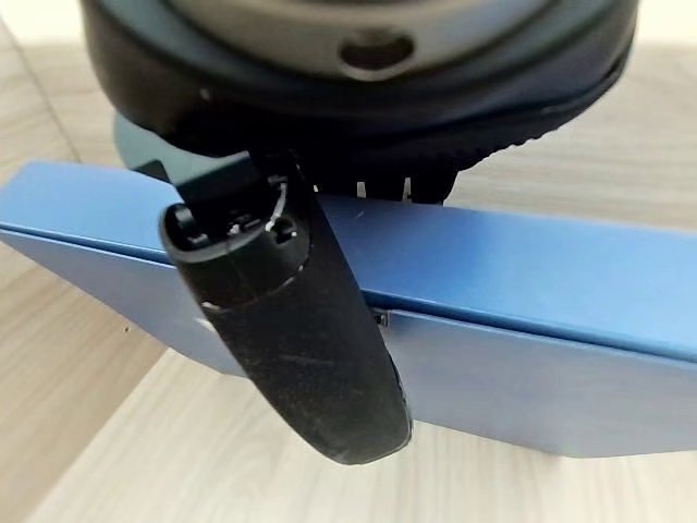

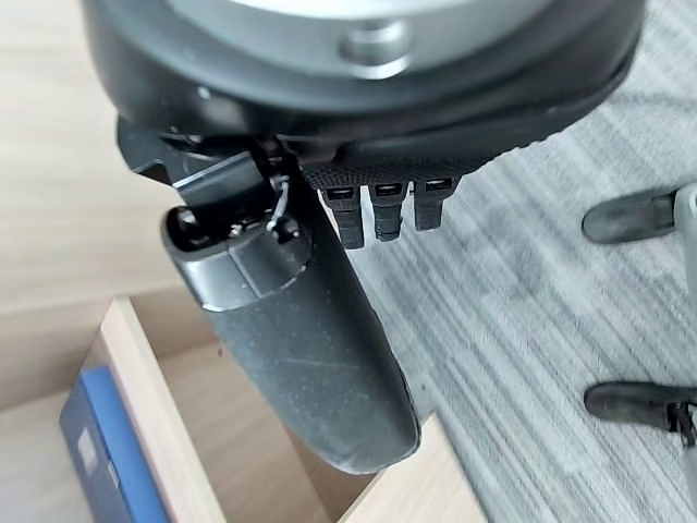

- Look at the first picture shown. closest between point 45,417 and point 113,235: point 113,235
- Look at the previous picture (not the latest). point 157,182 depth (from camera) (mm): 95
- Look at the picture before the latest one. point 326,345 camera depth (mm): 60
